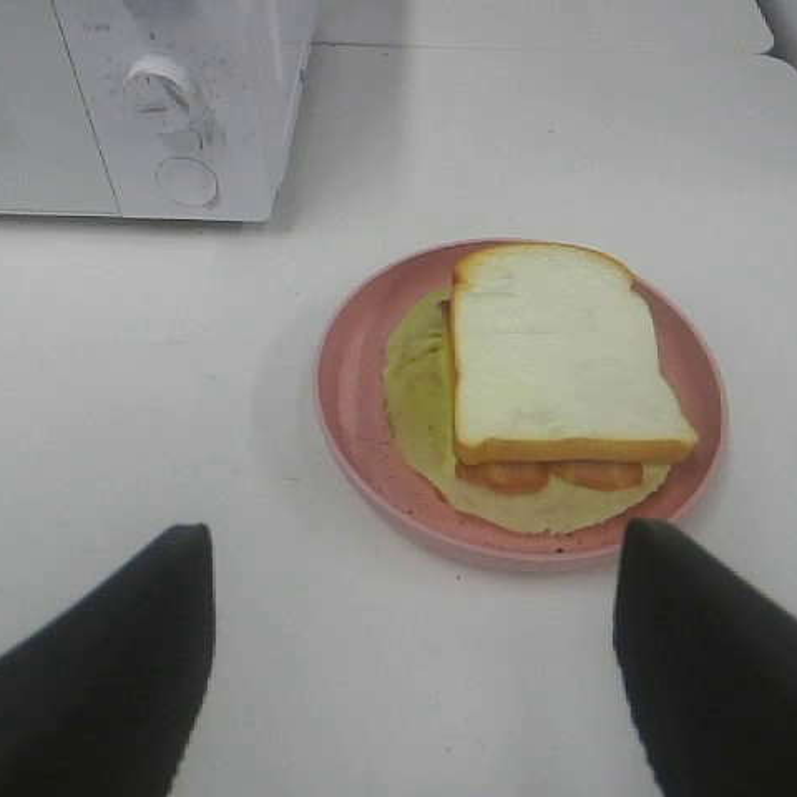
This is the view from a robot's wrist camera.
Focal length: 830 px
Estimate the left/right move needed to align the gripper with the sandwich at (558, 359). Answer in centimetres.

right by 8

Is the round pink plate at (356, 341) left or right of the robot hand?

left

Estimate depth: the sandwich at (558, 359). Answer in centimetres. Digits only.

40

